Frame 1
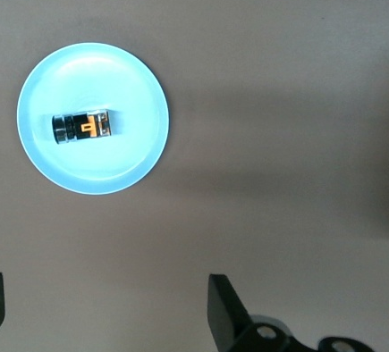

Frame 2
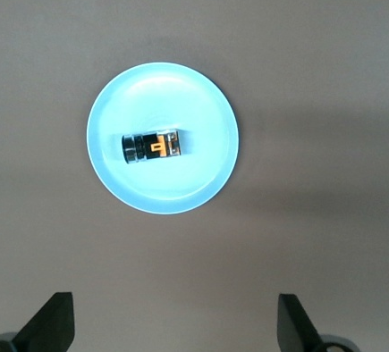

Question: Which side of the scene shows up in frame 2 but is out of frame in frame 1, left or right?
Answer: left

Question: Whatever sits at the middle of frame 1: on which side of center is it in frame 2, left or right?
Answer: right

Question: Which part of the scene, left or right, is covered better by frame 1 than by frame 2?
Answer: right

